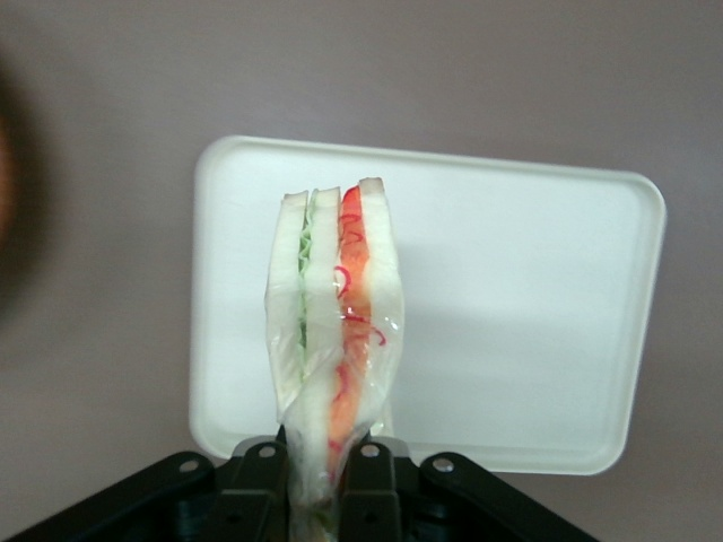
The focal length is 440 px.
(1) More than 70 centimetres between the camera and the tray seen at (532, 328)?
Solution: No.
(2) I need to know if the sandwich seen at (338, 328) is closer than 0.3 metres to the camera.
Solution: Yes.
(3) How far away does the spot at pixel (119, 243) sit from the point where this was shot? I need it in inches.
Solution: 13.8 inches.
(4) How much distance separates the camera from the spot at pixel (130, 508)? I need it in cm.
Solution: 9.4 centimetres.
